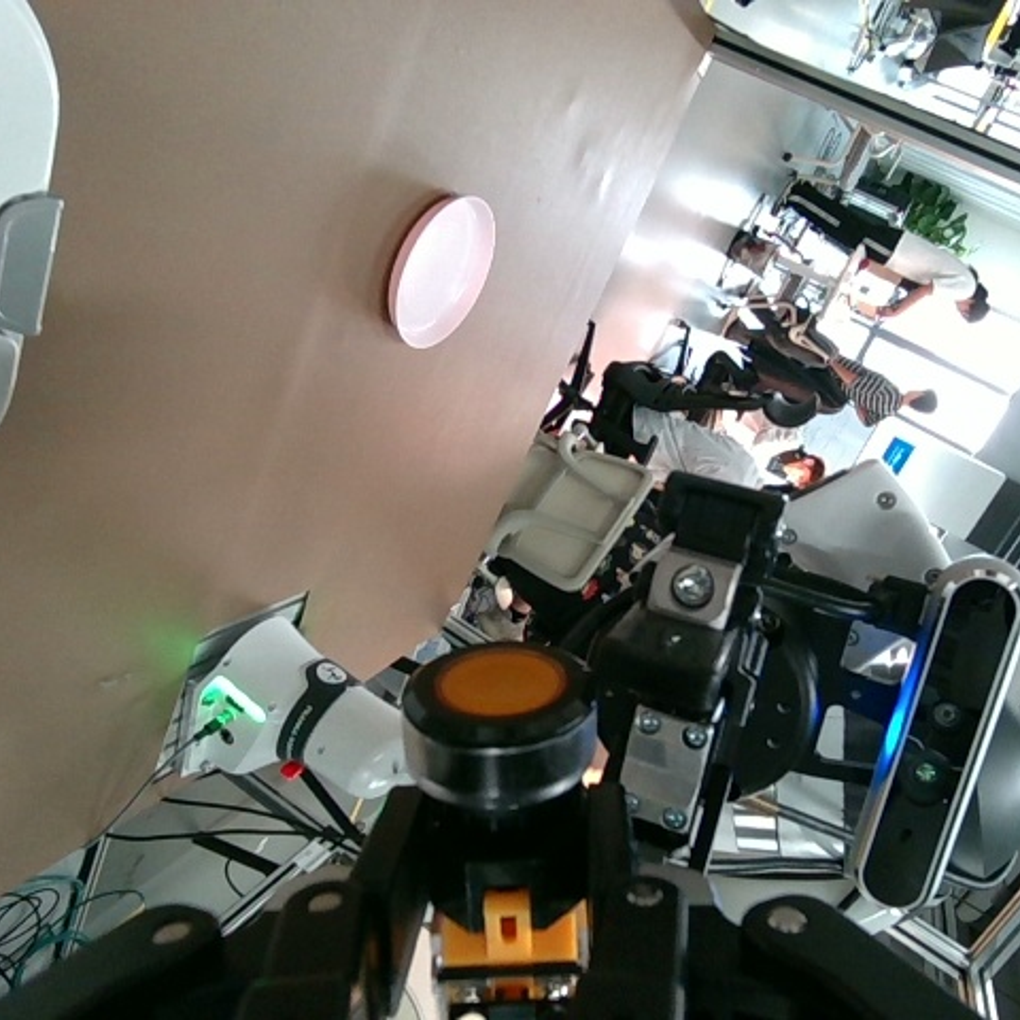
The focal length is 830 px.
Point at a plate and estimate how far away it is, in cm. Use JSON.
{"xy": [440, 266], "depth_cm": 95.4}
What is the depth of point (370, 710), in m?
0.98
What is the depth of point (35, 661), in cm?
72.3
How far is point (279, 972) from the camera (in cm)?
9.8
